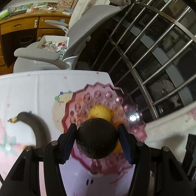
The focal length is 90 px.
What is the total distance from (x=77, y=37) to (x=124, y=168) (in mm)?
571

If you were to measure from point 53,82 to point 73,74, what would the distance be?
0.304 feet

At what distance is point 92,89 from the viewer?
282 mm

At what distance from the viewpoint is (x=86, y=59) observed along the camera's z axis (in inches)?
36.36

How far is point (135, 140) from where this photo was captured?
0.079 metres

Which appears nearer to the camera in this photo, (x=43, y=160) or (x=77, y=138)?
(x=43, y=160)

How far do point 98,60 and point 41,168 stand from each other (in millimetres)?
842

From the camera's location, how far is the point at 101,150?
8.6 centimetres

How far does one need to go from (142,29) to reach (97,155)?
23.70 inches

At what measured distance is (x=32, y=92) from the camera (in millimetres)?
250

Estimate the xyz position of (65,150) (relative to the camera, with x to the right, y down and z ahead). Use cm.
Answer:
(-2.9, 4.7, 7.0)

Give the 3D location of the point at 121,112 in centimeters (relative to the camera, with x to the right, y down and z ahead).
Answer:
(8.6, 5.5, 33.5)

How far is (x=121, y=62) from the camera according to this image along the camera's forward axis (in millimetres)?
552

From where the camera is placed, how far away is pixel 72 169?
195 mm

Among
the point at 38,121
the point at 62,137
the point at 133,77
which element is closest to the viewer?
the point at 62,137

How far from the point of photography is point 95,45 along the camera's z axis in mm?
777

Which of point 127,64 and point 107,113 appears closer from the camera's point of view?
point 107,113
